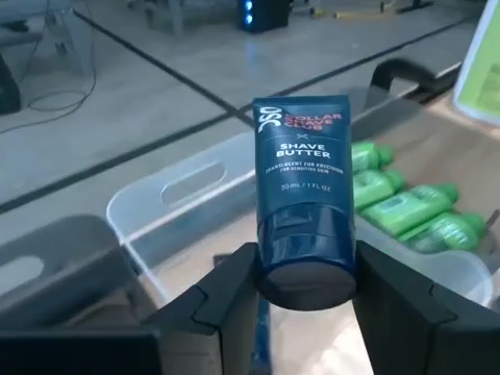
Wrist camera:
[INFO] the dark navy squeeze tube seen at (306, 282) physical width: 1.2 inches.
